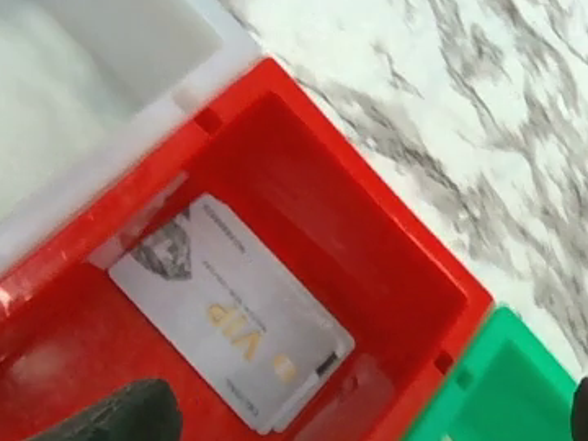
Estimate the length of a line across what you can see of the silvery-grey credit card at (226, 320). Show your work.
Physical size ~ 5.6 cm
Edge pixels: (186, 359), (283, 266)
Size in the image = sqrt((283 - 186)**2 + (359 - 266)**2) = 134 px
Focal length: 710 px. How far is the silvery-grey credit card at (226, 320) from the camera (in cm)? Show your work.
Distance from the camera = focal length * physical size / size in the image = 710 * 5.6 / 134 = 29.7 cm
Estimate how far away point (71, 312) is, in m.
0.263
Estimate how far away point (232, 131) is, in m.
0.236
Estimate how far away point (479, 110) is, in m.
0.382
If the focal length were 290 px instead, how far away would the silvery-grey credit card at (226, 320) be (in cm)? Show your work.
Distance from the camera = focal length * physical size / size in the image = 290 * 5.6 / 134 = 12.1 cm
